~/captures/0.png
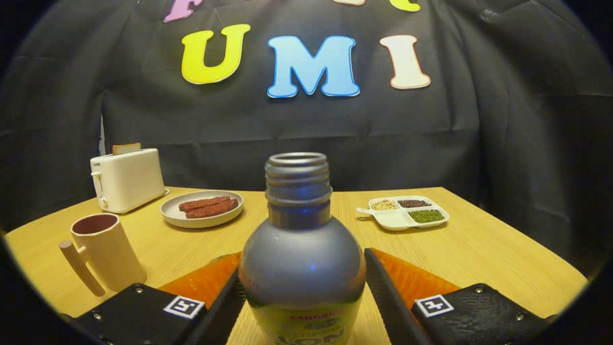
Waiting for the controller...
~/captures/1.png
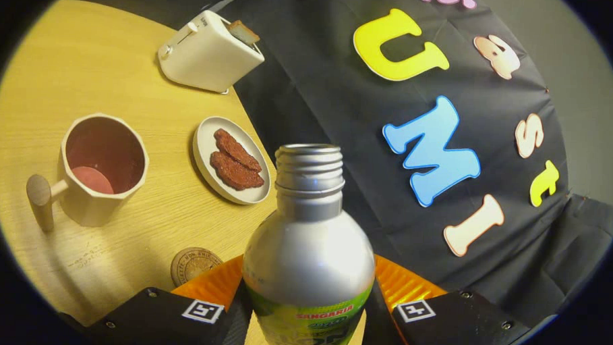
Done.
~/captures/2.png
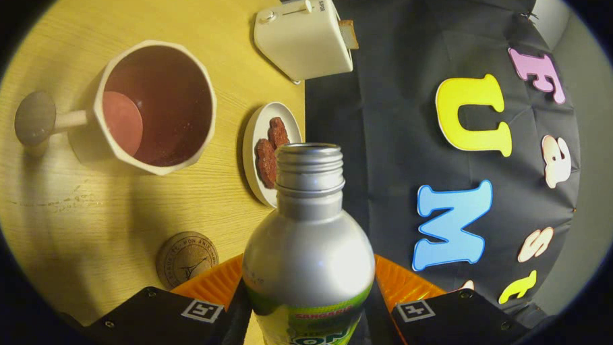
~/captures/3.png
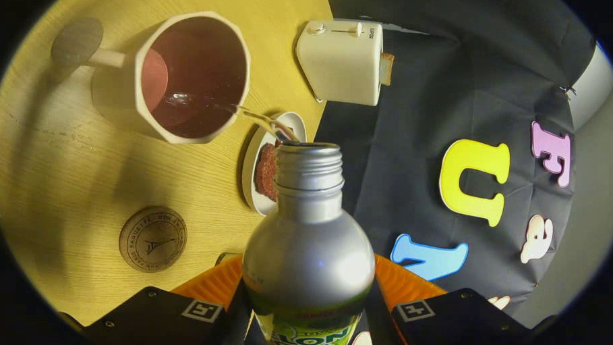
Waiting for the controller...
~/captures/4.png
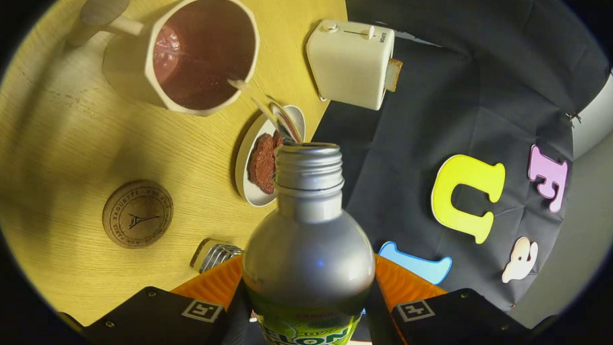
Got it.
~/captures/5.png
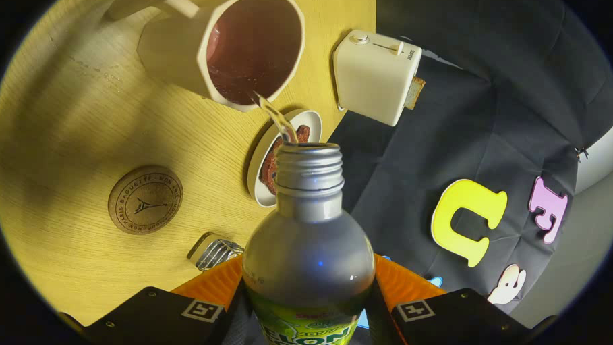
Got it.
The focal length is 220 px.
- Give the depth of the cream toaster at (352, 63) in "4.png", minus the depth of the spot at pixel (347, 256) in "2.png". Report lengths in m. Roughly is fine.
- 0.27 m
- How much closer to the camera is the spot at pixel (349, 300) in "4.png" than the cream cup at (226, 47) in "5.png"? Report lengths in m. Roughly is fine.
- 0.05 m
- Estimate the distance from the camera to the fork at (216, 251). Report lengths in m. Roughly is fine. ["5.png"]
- 0.28 m
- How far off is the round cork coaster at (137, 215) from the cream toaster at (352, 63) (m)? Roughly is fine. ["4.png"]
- 0.42 m
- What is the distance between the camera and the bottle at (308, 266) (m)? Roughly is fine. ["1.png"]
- 0.08 m
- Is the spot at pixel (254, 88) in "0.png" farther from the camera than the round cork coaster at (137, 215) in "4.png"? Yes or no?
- yes
